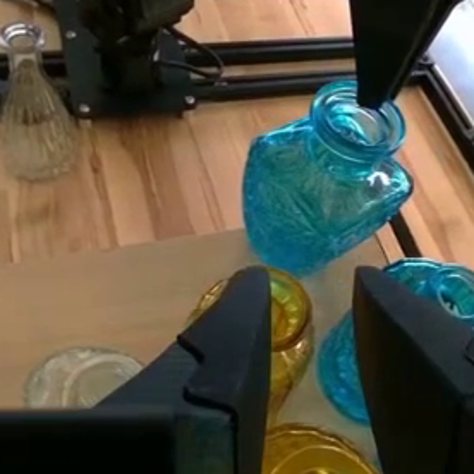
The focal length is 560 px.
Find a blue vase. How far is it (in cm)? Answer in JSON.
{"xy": [327, 186], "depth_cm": 27.1}
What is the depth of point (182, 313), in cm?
31.9
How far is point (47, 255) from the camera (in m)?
0.48
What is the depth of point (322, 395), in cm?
30.9
